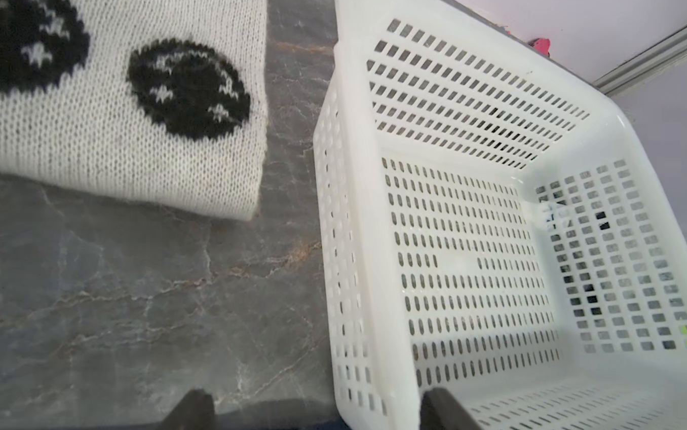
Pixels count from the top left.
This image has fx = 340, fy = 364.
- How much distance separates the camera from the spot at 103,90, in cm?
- It's about 14.8 centimeters away.
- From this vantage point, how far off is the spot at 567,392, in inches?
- 11.3 inches from the camera.
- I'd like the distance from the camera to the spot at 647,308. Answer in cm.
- The depth is 32.3 centimeters.
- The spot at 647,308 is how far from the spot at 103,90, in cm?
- Looks like 43.1 centimeters.
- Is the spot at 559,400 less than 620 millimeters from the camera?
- Yep
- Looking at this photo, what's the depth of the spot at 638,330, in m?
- Roughly 0.327 meters.
